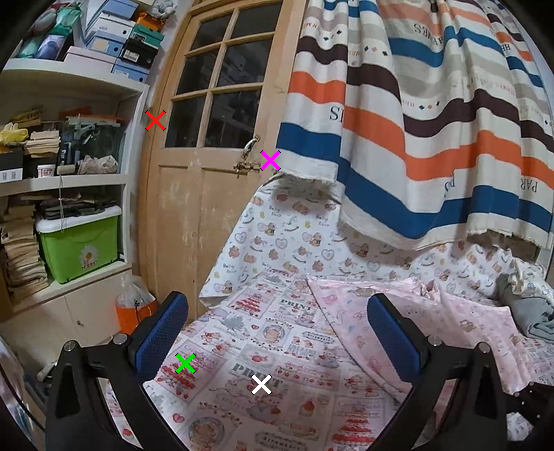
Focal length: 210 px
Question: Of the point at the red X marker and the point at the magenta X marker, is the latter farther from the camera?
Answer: no

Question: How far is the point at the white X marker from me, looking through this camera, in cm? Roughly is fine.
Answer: 17 cm or so.

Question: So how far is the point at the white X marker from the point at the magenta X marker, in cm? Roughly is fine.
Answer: 64 cm or so.

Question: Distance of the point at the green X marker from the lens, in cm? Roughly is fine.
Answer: I'd say 17 cm.

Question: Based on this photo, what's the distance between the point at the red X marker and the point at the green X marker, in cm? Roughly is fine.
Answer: roughly 114 cm

